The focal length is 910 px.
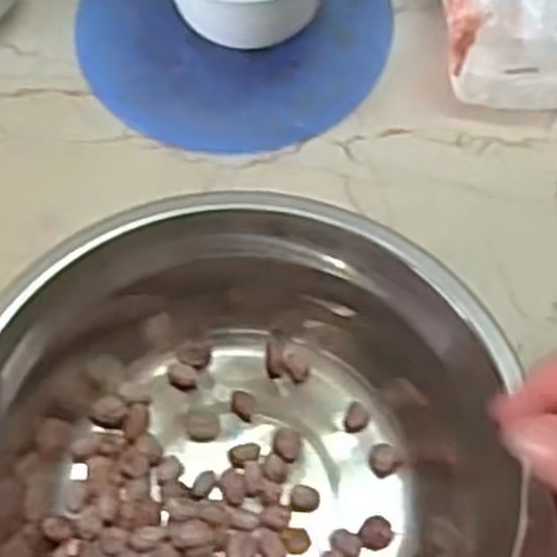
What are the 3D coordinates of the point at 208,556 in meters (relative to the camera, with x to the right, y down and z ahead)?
(-0.026, 0.101, 0.326)

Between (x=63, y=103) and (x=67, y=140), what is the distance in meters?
0.02

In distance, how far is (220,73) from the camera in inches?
17.50

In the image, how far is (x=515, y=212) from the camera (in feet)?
1.34

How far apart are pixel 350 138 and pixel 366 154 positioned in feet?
0.04

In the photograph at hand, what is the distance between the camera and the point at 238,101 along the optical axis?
436 mm

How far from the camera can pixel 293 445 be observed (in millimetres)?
348

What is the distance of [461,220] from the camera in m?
0.41

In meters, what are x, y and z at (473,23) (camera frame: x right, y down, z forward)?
(0.085, -0.111, 0.407)

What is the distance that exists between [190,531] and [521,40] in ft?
0.85

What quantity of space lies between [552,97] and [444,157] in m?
0.06

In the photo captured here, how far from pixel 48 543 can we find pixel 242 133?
205 millimetres

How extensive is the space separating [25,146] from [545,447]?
0.28 metres

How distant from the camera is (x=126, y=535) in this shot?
12.97 inches

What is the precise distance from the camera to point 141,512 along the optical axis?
0.33 metres

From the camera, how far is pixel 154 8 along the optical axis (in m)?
0.46

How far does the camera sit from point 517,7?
16.26 inches

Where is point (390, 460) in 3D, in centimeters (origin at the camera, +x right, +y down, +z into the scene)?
(4.2, 6.9, 34.4)
